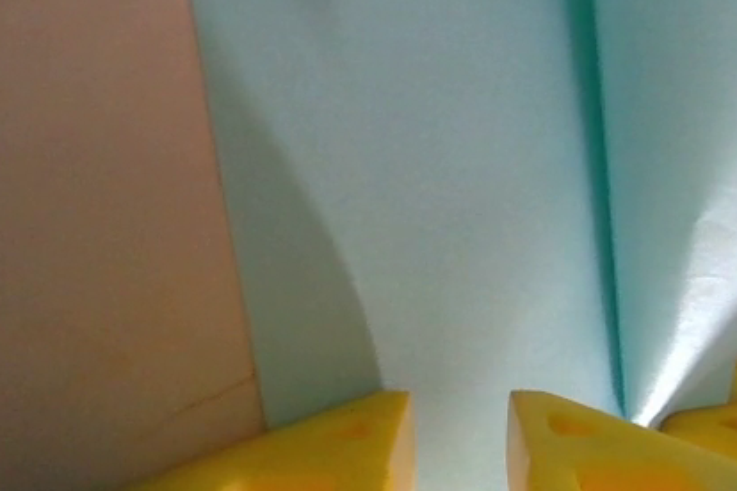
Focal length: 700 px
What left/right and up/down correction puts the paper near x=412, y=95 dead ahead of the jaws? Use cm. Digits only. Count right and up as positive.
[-0.6, 4.5]

